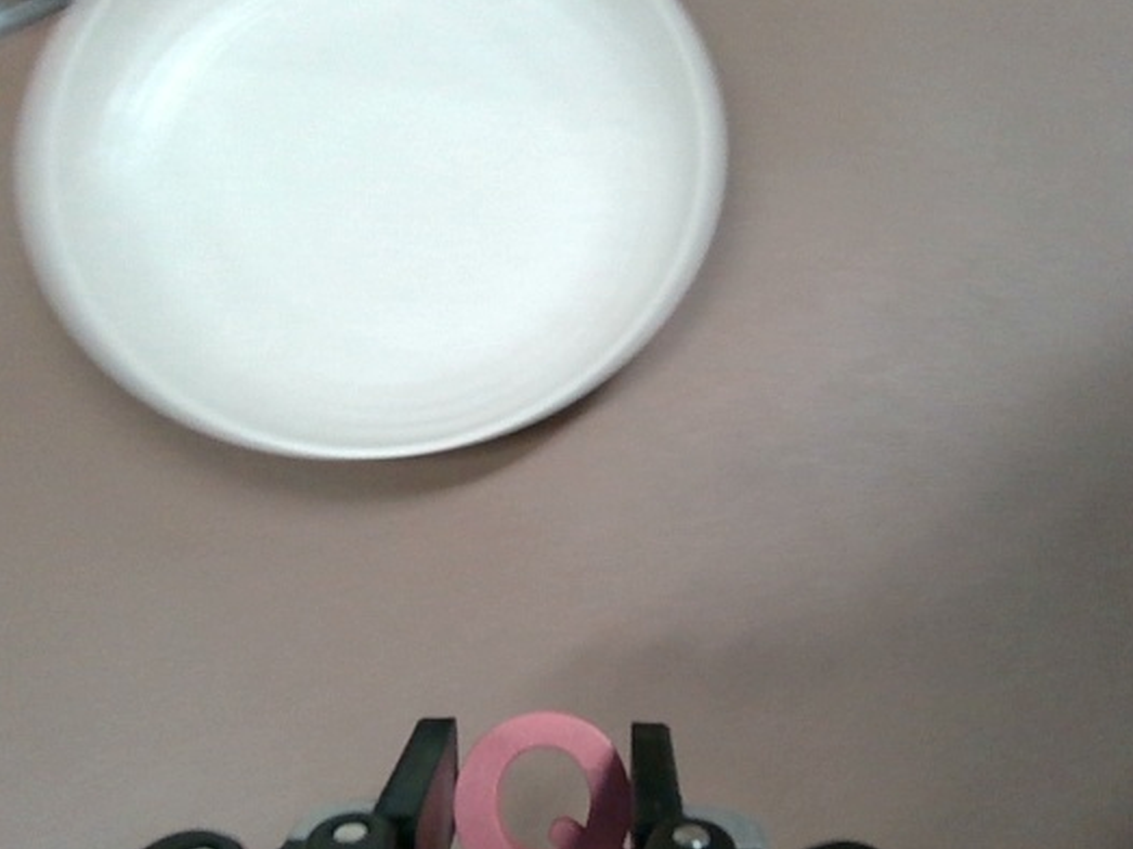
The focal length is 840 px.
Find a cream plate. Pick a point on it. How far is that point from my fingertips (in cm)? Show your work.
Where the fingertips would meet: pixel (541, 794), depth ≈ 16.4 cm
Cream plate: pixel (362, 202), depth ≈ 26.6 cm
Ahead = object depth - fingertip depth = 26.6 - 16.4 = 10.2 cm
Right of the fingertips ≈ -6.3 cm
Down from the fingertips ≈ -14.9 cm
Straight-line distance = √(ahead² + right² + down²) = √(10.2² + (-6.3)² + (-14.9)²) = 19.1 cm
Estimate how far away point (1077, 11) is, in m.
0.295
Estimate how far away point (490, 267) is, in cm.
26.2
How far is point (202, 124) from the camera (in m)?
0.268
